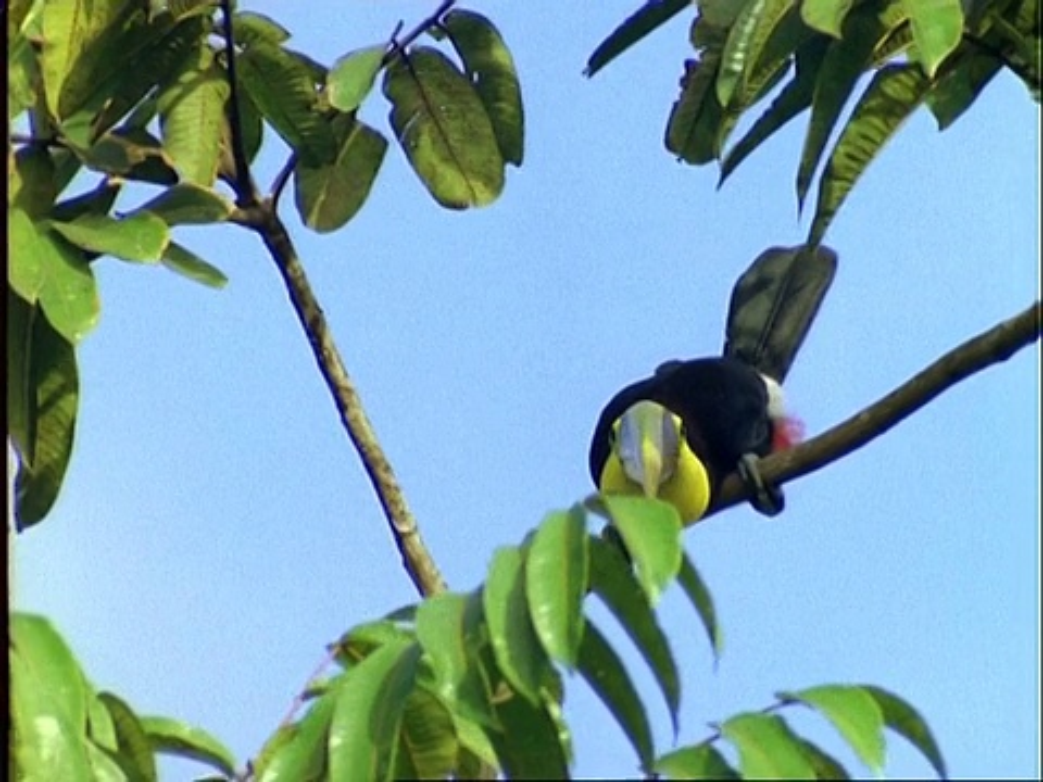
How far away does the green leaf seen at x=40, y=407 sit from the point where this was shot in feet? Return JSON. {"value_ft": 8.8}
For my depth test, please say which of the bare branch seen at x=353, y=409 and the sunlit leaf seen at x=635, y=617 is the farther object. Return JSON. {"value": "bare branch"}
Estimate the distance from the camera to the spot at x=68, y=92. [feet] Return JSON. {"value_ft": 9.1}
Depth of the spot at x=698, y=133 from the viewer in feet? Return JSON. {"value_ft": 9.6}
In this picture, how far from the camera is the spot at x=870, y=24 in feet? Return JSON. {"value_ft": 8.5}
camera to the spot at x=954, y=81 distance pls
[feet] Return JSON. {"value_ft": 8.8}
